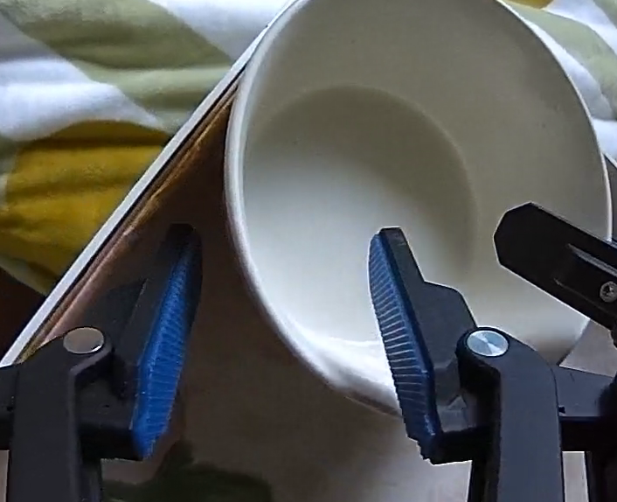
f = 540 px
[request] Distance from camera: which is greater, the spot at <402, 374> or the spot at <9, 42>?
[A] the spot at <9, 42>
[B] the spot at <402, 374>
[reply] A
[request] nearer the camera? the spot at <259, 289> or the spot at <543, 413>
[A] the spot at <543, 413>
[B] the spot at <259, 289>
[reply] A
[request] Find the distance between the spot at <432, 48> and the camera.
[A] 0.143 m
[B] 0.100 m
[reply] A
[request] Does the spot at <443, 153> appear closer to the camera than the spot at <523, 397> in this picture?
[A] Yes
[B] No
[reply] B
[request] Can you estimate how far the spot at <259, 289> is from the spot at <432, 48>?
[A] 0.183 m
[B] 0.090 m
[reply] B
